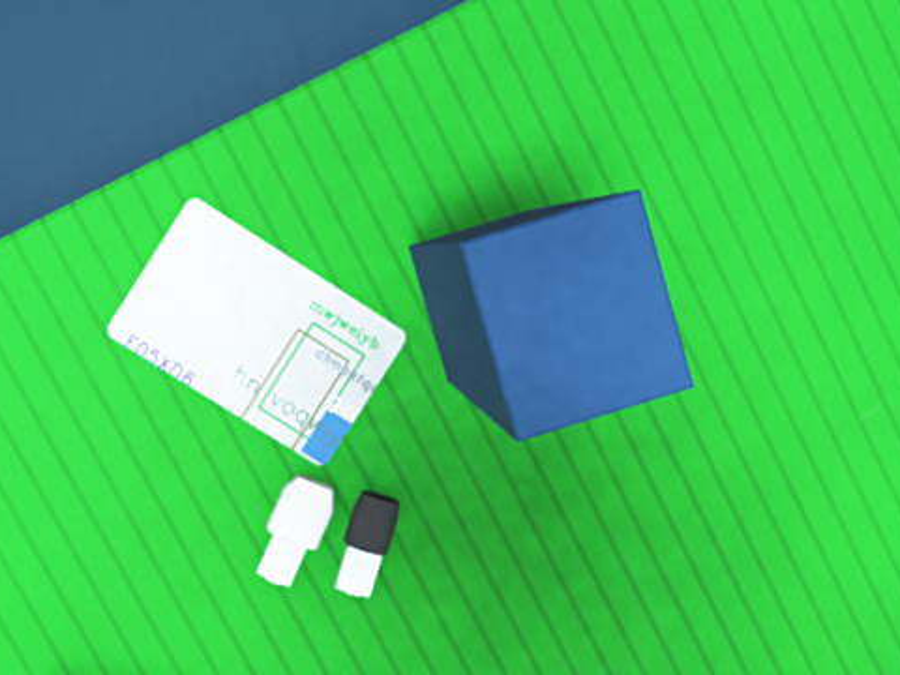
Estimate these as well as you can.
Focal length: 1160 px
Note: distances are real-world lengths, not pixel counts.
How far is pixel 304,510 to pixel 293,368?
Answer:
4.8 cm
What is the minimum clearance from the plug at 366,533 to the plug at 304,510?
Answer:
0.6 cm
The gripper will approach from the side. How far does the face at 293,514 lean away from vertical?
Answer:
89°
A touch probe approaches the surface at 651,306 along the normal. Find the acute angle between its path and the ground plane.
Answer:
90°
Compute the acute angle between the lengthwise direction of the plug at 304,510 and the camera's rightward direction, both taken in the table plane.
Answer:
65°
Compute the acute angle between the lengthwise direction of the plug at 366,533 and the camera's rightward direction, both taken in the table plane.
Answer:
73°
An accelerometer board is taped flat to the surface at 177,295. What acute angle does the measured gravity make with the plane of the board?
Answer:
90°
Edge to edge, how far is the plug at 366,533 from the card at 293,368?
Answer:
1.5 cm
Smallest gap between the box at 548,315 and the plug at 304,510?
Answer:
5.3 cm
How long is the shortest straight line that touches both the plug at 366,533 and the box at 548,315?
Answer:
4.4 cm
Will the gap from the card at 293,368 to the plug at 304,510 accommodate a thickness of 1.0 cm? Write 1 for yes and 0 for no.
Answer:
0
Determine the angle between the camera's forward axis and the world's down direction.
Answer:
8°
